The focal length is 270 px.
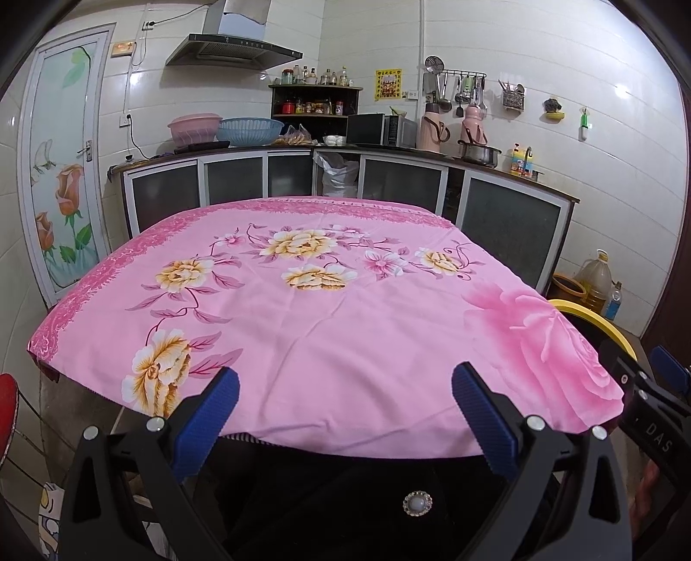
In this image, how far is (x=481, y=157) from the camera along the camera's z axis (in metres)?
1.221

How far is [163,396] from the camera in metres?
0.171

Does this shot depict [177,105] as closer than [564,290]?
No

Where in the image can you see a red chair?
[9, 410]

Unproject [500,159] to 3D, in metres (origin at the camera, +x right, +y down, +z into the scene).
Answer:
(1.114, -0.965, 1.492)

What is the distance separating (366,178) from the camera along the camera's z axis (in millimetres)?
1676

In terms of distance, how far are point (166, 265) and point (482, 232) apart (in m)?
1.463

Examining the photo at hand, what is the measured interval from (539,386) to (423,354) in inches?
5.05

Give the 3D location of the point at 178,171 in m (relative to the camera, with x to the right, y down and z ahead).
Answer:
(-0.906, -0.665, 1.125)

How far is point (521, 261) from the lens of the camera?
1.233 meters

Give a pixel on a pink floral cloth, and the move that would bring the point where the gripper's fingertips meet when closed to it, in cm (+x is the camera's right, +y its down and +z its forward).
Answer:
[328,310], offset (-1.8, -1.6, 15.9)

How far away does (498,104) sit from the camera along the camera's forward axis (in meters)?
1.308

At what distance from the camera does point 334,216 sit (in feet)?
2.140

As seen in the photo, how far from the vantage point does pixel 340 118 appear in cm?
204.3

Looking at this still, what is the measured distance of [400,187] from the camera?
1559 mm

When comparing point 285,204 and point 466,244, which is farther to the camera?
point 285,204

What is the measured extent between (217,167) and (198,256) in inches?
48.64

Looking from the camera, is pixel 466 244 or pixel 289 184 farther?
pixel 289 184

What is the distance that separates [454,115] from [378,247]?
180.8 cm
